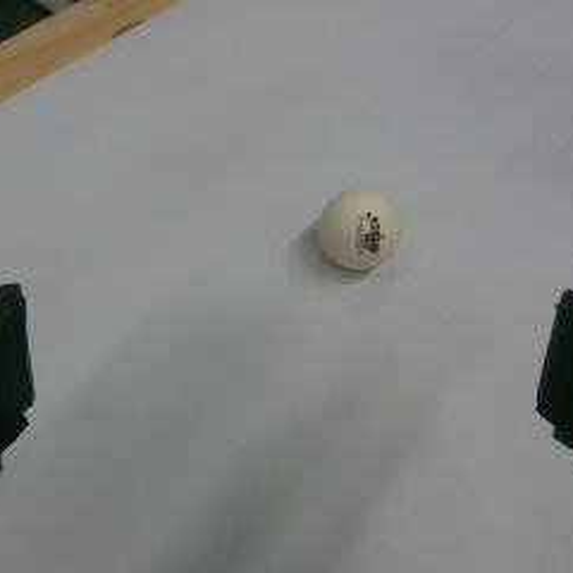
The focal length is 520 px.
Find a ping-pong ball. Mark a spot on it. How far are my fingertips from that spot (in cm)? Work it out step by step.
Where the fingertips would meet: at (280, 321), depth ≈ 11.4 cm
Ping-pong ball: at (361, 216), depth ≈ 23.9 cm
Forward = object depth - fingertip depth = 23.9 - 11.4 = 12.5 cm
Right of the fingertips ≈ 4.8 cm
Down from the fingertips ≈ -4.0 cm
Distance = √(forward² + right² + down²) = √(12.5² + 4.8² + (-4.0)²) = 14.0 cm
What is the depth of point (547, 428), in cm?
21.9
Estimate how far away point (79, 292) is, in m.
0.26
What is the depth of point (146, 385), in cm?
23.3
